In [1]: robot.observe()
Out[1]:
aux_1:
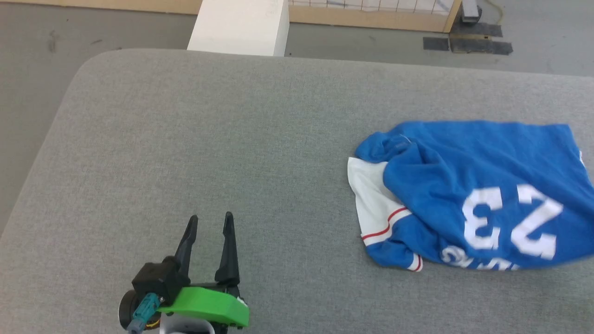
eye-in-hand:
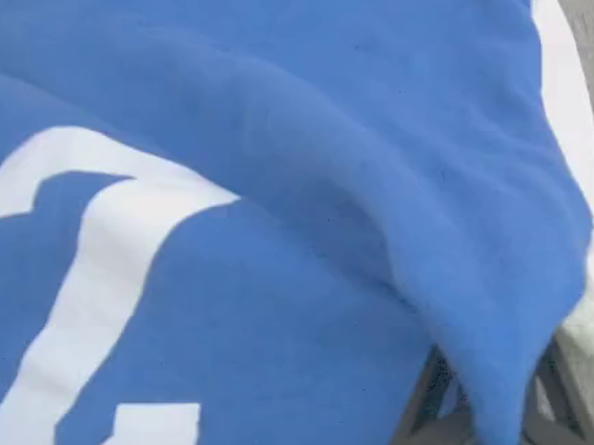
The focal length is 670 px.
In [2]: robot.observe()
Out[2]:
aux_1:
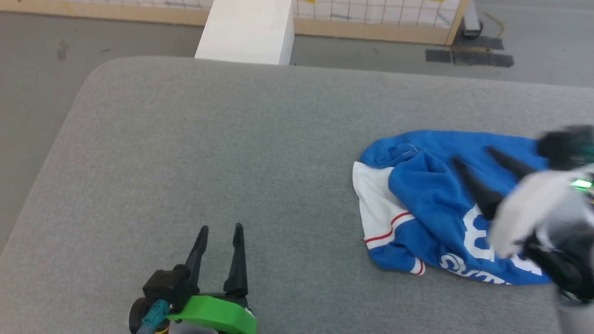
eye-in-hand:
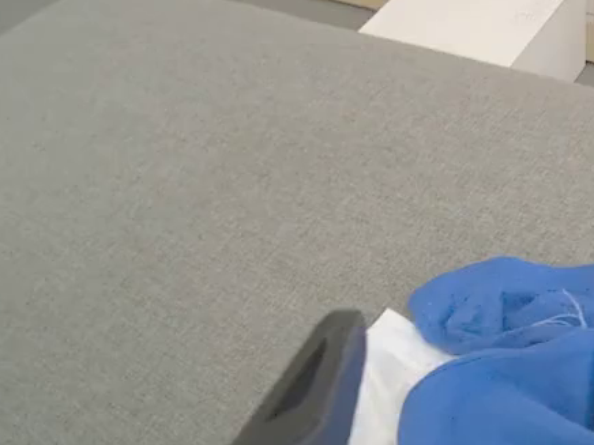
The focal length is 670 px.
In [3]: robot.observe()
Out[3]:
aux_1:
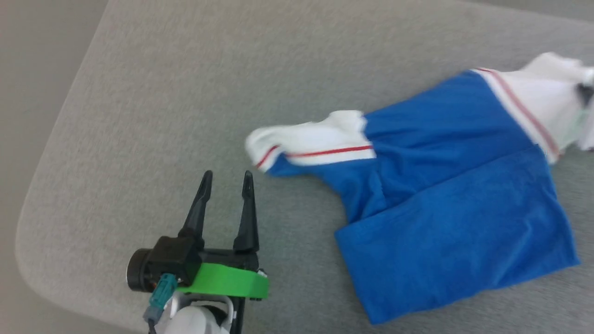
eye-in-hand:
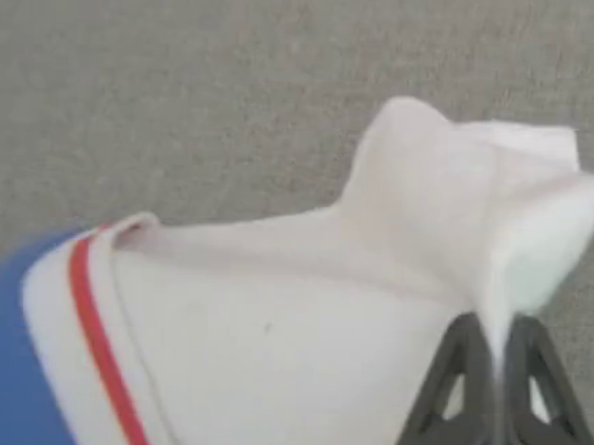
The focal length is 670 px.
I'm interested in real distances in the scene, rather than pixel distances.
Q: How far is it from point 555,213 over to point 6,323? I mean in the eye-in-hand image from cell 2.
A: 28.4 cm
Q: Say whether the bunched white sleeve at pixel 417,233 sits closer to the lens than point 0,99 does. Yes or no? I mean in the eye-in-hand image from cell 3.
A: Yes
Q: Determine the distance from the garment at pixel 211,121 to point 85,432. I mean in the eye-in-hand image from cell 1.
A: Around 8.6 cm.
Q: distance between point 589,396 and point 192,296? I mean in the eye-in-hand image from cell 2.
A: Roughly 20.1 cm.
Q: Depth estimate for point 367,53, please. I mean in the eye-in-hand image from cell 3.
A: The depth is 20.0 cm.
